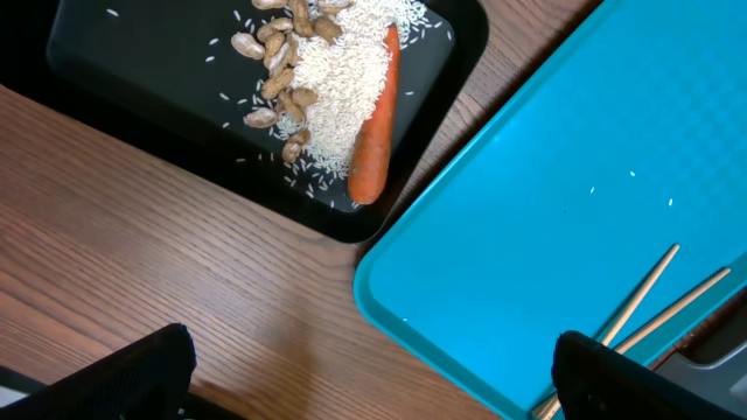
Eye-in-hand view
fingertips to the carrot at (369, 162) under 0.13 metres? No
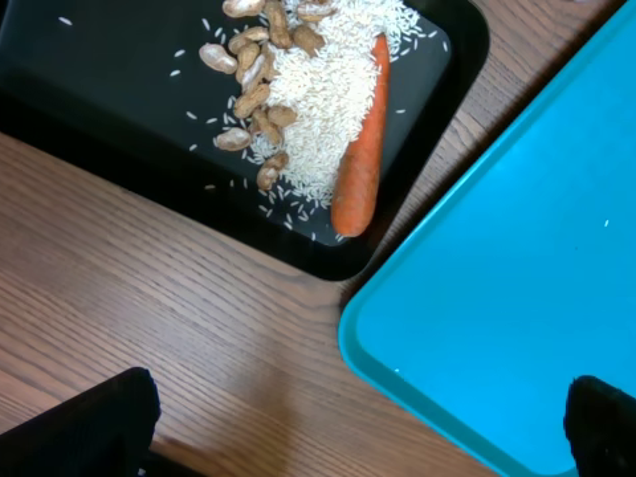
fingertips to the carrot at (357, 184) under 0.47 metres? Yes
